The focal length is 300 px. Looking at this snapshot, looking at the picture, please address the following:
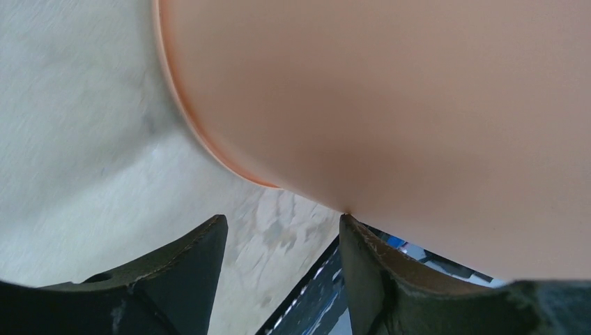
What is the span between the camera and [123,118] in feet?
0.541

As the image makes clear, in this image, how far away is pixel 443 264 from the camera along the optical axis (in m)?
0.337

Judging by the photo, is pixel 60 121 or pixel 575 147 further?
pixel 60 121

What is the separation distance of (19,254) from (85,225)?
0.095ft

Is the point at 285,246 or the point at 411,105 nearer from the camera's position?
the point at 411,105

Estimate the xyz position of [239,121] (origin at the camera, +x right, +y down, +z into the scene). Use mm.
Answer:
(-29, -23, 144)

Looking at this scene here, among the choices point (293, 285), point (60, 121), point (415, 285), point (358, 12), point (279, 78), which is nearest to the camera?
point (415, 285)

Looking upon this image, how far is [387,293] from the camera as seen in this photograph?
0.071 metres

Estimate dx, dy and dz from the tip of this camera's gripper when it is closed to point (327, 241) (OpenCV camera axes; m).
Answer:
(0.040, 0.058, 0.203)

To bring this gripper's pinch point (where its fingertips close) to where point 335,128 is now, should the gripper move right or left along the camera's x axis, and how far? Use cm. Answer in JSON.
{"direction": "right", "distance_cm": 2.0}

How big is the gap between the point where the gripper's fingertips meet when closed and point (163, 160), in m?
0.093

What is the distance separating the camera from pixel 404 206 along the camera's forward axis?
0.374 feet

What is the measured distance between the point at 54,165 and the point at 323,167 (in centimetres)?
13.5

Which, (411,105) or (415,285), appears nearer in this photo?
(415,285)

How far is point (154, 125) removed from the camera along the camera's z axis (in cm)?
17.7

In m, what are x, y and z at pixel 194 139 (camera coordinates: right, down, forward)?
(-0.070, -0.021, 0.198)

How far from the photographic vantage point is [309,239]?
1.062ft

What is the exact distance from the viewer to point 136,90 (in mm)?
166

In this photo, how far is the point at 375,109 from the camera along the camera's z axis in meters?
0.098

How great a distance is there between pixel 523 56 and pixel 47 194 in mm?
202

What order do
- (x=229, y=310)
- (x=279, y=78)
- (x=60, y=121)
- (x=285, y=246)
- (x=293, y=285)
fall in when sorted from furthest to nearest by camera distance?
(x=293, y=285)
(x=285, y=246)
(x=229, y=310)
(x=60, y=121)
(x=279, y=78)

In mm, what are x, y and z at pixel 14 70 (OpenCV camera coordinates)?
(-124, -44, 130)

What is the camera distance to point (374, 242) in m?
0.104

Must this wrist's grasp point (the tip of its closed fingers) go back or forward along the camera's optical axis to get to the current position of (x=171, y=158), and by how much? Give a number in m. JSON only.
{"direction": "forward", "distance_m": 0.042}

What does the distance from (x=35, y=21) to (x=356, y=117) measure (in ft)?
0.477

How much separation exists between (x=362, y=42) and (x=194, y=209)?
169 mm

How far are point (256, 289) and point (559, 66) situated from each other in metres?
0.276
